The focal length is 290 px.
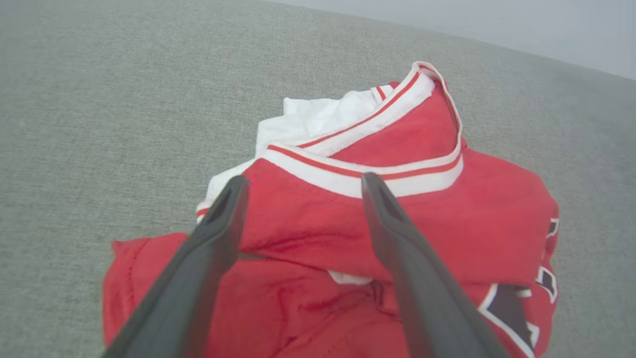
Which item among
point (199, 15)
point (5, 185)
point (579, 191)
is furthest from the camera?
point (199, 15)

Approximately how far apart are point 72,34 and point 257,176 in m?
0.245

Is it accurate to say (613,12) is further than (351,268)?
Yes

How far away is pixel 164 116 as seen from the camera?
0.670ft

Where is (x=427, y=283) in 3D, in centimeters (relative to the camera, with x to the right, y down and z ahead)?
(2.5, 2.4, 6.7)

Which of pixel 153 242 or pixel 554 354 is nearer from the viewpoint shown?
pixel 153 242

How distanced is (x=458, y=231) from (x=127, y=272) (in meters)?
0.157

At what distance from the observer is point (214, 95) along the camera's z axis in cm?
22.3

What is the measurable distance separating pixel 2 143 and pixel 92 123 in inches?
2.09

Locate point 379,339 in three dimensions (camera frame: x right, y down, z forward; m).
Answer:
(0.025, 0.066, 0.122)

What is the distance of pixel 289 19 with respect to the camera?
0.325 m

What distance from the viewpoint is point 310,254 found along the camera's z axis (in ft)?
0.473

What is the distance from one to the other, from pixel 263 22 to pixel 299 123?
179 mm

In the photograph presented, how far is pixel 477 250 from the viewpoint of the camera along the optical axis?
13.5 centimetres

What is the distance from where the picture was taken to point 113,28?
0.257m

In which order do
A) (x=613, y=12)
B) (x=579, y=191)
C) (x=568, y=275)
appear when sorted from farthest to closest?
(x=613, y=12), (x=579, y=191), (x=568, y=275)

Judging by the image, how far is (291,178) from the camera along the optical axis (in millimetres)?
160

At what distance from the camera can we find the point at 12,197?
158 mm

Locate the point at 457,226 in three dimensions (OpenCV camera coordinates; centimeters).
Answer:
(6.8, 2.3, 14.1)

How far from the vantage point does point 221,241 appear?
79 millimetres

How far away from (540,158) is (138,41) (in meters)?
0.376

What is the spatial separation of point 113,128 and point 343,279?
18.1cm

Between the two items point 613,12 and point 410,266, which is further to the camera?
point 613,12
